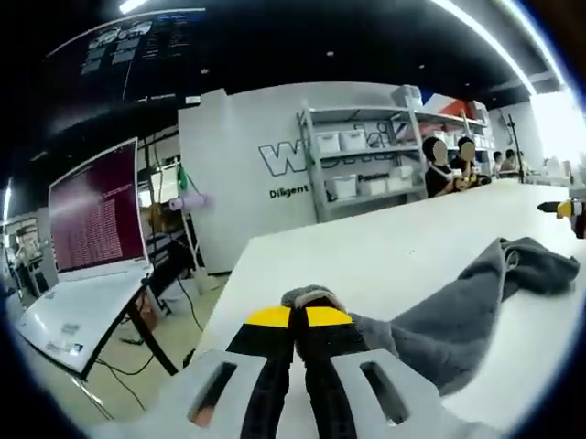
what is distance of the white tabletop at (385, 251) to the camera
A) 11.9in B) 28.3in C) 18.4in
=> C
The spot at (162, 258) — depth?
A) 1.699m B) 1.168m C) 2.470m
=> A
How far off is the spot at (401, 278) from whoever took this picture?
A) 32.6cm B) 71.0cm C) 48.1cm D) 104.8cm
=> A
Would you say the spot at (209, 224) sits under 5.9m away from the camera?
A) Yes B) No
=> A
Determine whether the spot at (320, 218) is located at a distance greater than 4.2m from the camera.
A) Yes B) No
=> B
